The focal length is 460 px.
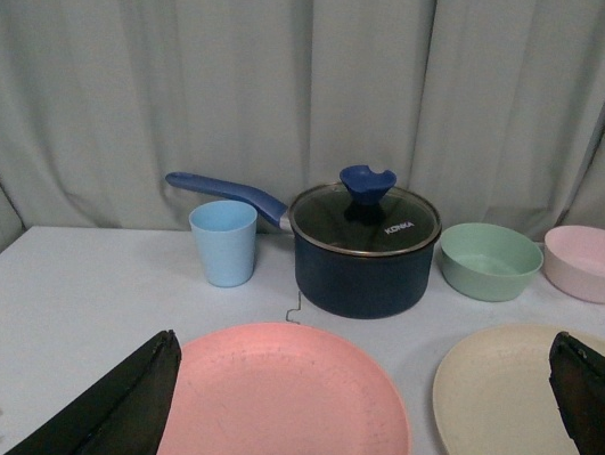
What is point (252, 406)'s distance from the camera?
391mm

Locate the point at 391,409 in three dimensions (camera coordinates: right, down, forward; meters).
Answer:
(0.073, 0.149, 0.364)

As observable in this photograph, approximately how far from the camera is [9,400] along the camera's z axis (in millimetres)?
404

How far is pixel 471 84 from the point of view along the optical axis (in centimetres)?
50.5

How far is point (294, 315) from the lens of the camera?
1.664 feet

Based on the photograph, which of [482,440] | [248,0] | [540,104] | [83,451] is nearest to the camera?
[83,451]

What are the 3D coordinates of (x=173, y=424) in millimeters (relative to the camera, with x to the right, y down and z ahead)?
(-107, 163, 374)

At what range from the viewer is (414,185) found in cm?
58.4

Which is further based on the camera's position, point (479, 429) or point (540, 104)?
point (540, 104)

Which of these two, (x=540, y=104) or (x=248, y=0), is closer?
(x=248, y=0)

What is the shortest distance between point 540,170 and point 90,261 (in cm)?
59.6

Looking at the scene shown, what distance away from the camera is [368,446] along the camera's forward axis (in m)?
0.349

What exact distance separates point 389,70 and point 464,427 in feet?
1.211

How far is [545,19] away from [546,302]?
0.315 metres

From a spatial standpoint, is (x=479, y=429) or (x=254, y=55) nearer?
(x=479, y=429)

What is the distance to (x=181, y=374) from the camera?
408 millimetres

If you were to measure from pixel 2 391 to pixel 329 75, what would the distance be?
0.449 m

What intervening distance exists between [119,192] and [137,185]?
0.030 metres

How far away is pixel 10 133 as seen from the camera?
56.6cm

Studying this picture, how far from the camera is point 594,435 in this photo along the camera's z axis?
83 mm

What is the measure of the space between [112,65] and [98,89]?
0.112 ft

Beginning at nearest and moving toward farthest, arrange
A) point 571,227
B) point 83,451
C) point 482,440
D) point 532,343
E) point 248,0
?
point 83,451, point 482,440, point 532,343, point 248,0, point 571,227

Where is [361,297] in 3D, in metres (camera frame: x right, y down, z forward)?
(0.063, 0.074, 0.479)
